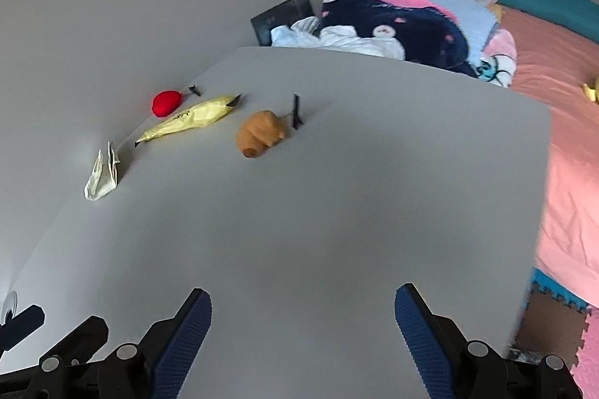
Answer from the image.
> Sliding a ruler held flat across the picture from its bottom edge upward, which of the crumpled white tissue or the red toy does the ruler reach first?
(A) the crumpled white tissue
(B) the red toy
A
> To drag a selection box from the center of the crumpled white tissue to the center of the yellow banana peel in top-origin pixel coordinates, would the y displacement be negative or positive?
(A) positive
(B) negative
B
